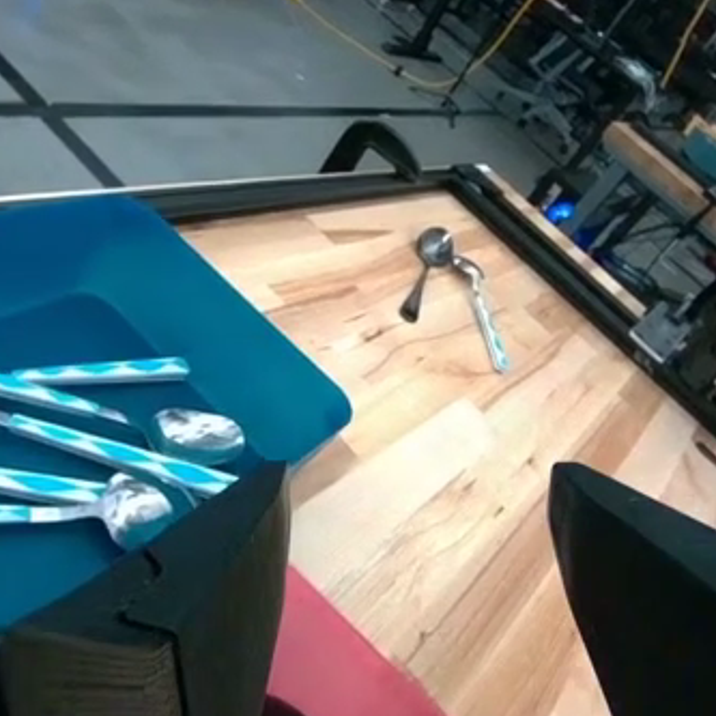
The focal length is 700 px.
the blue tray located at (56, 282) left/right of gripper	left
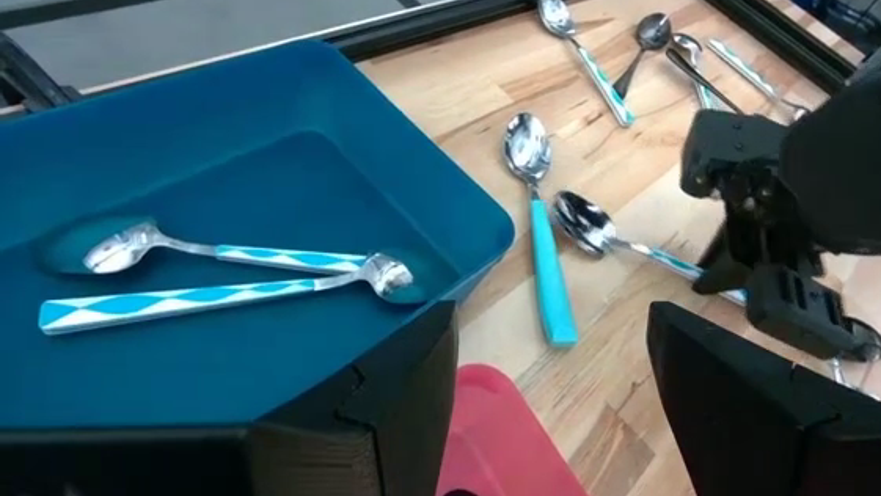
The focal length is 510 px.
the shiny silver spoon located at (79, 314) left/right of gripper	left
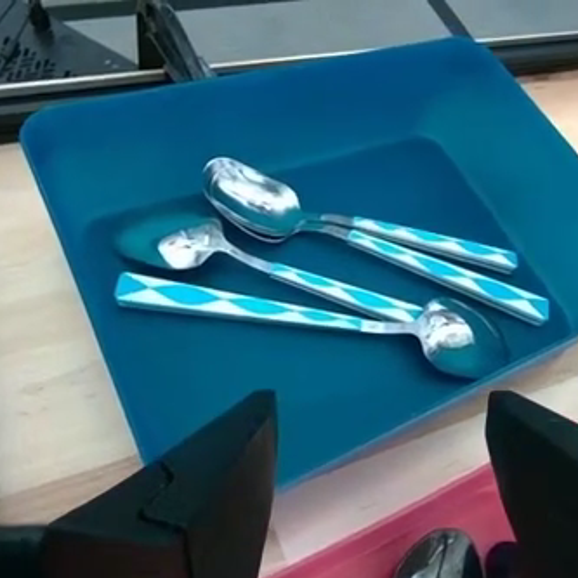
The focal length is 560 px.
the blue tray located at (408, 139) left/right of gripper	right
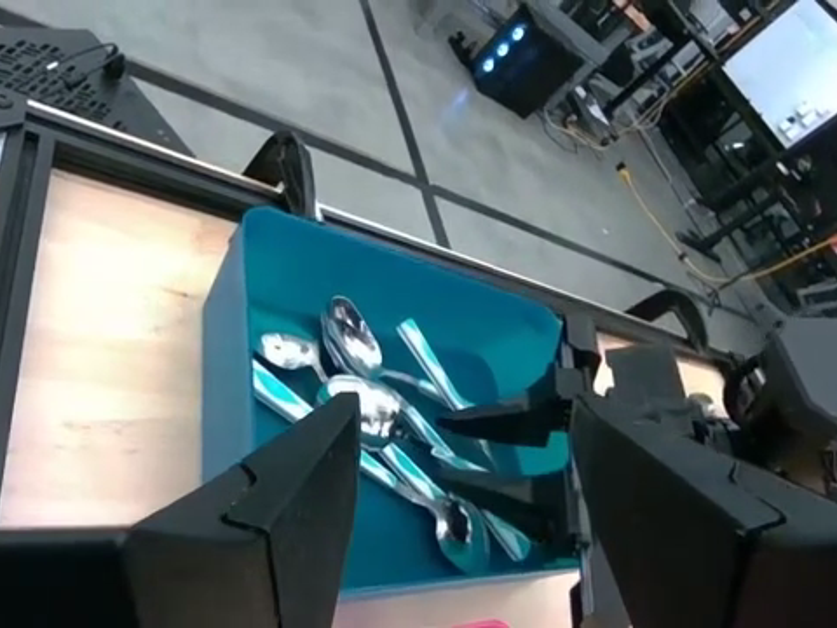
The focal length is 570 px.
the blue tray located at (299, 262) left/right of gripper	left
